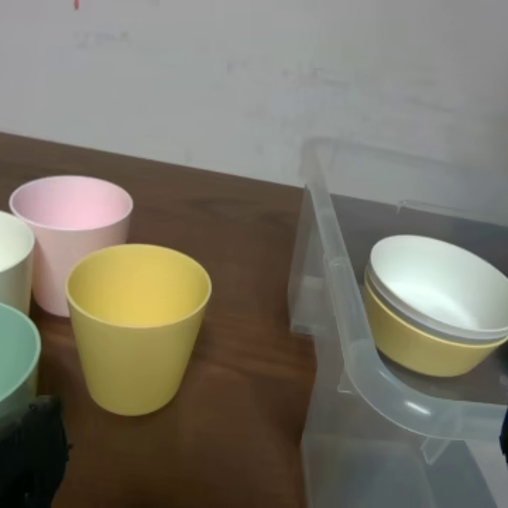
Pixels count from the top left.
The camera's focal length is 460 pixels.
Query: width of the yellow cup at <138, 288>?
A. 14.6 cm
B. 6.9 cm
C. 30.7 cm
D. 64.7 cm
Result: B
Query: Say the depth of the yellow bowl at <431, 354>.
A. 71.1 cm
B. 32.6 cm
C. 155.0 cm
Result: B
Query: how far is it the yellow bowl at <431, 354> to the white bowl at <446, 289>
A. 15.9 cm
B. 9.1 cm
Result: B
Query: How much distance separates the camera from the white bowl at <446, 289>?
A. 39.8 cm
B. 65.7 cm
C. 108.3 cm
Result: A
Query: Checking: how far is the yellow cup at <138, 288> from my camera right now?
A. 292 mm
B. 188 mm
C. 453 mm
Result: A
